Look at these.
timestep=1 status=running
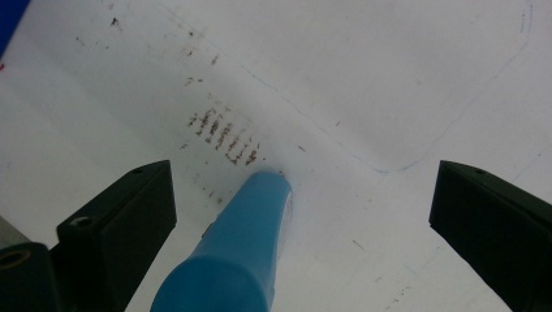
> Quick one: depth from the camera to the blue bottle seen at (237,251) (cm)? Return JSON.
{"value_cm": 12.7}
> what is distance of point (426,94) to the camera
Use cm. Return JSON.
{"value_cm": 23.8}
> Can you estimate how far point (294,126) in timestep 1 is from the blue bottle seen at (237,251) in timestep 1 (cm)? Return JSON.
{"value_cm": 15.2}
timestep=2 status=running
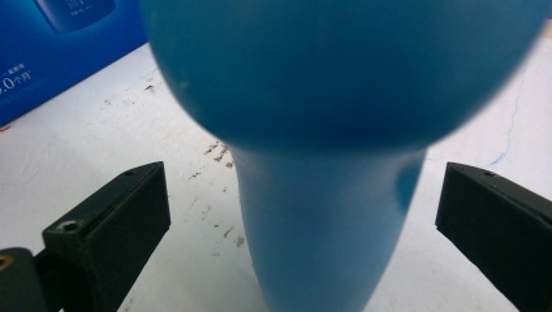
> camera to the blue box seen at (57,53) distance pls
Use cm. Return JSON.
{"value_cm": 27.5}
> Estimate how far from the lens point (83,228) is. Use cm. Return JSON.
{"value_cm": 5.8}
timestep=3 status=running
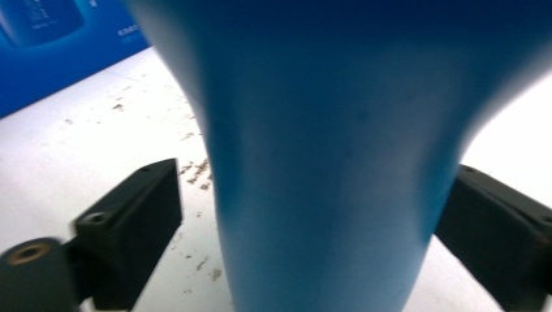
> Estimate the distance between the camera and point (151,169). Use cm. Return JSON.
{"value_cm": 8.4}
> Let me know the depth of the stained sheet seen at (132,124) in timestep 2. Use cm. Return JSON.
{"value_cm": 24.9}
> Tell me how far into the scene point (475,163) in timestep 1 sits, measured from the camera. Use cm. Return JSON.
{"value_cm": 24.2}
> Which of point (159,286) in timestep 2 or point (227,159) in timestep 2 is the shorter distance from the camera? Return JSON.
{"value": "point (159,286) in timestep 2"}
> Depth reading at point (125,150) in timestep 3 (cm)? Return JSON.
{"value_cm": 21.6}
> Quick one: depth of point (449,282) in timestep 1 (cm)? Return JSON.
{"value_cm": 26.2}
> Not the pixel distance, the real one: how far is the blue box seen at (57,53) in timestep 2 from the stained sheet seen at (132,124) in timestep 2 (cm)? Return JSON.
{"value_cm": 11.6}
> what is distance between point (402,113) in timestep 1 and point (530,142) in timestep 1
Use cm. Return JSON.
{"value_cm": 10.6}
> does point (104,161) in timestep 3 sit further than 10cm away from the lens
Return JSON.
{"value": true}
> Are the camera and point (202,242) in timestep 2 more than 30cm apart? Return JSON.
{"value": false}
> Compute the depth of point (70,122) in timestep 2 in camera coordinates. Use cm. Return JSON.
{"value_cm": 25.9}
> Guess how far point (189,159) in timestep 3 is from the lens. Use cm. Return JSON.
{"value_cm": 20.6}
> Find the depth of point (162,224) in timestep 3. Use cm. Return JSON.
{"value_cm": 8.1}
